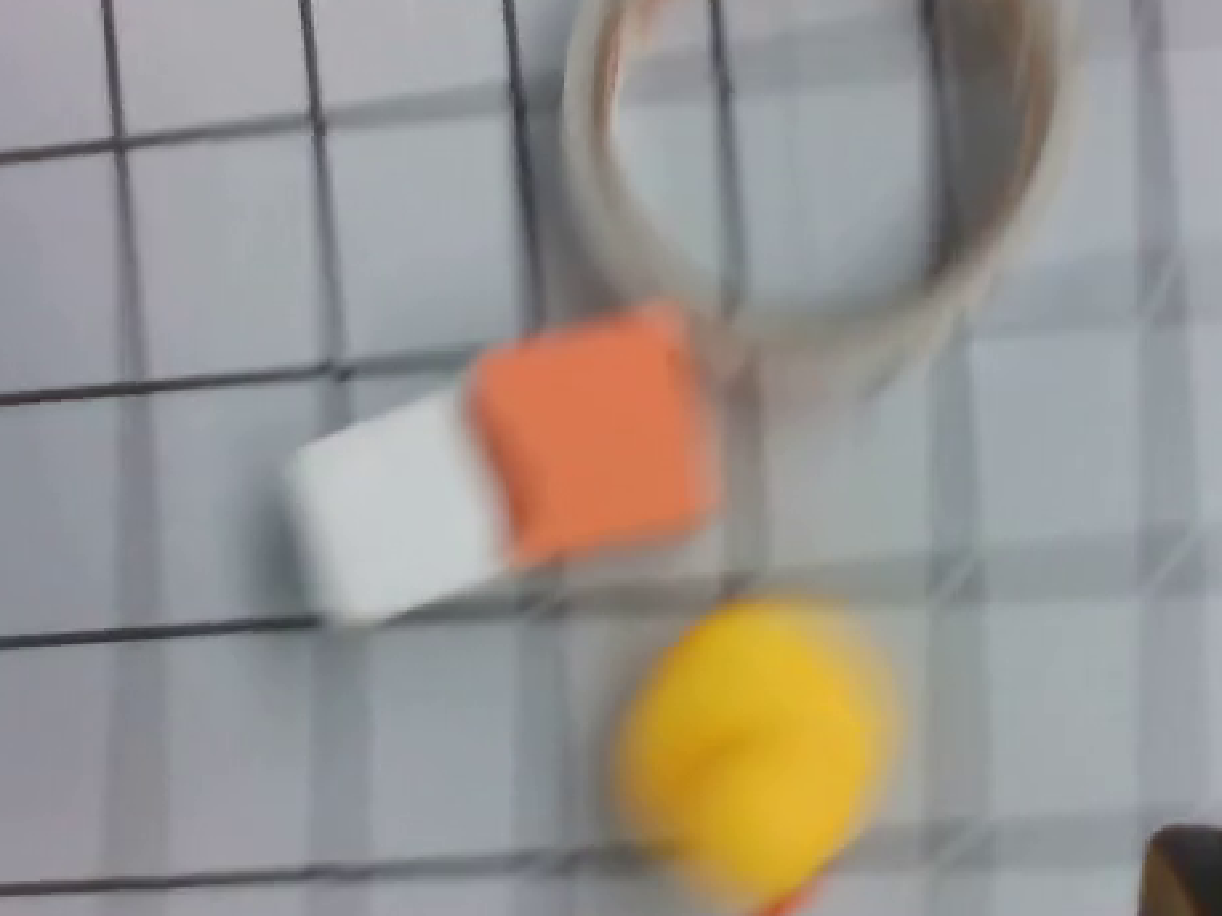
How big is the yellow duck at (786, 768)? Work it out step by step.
Real size ≈ 4.7 cm
Opposite edges: (660, 661), (859, 829)
Size in pixels = √((859 - 660)² + (829 - 661)²) = 260 px
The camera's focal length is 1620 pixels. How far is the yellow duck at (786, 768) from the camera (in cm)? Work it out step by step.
Depth = focal length × real size / size in pixels = 1620 × 4.7 / 260 = 29.3 cm
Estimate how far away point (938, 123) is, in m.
0.312
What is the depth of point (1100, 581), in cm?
30.6
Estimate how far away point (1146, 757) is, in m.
0.304
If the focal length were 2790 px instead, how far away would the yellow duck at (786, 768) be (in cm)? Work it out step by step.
Depth = focal length × real size / size in pixels = 2790 × 4.7 / 260 = 50.4 cm
